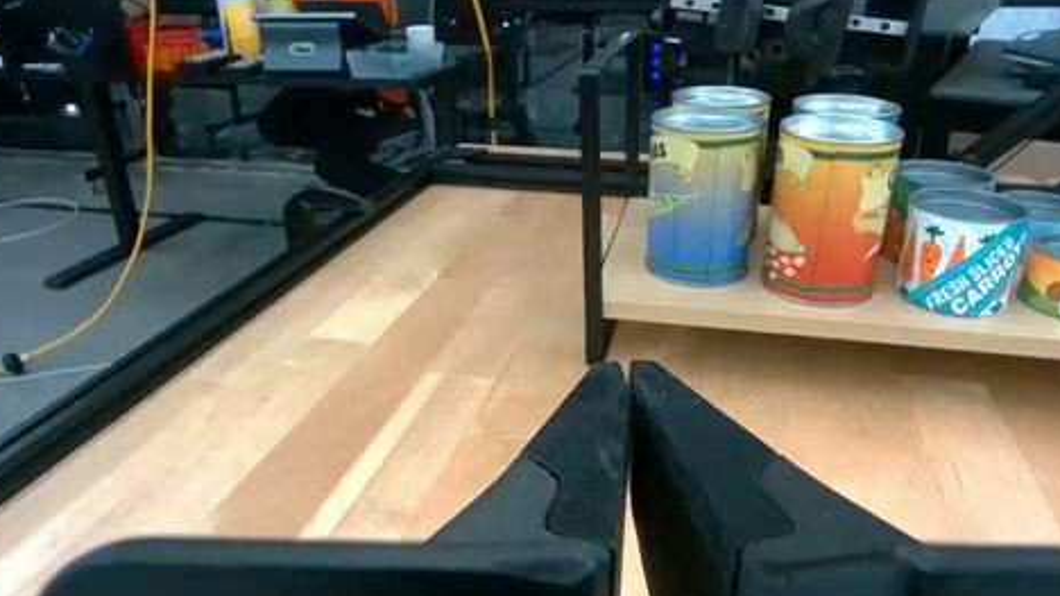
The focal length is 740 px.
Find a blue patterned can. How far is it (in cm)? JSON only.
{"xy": [705, 139], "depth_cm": 42.1}
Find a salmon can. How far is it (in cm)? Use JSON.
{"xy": [834, 150], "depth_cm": 40.4}
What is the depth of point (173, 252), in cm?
280.1
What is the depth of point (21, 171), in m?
3.81
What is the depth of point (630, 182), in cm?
76.0
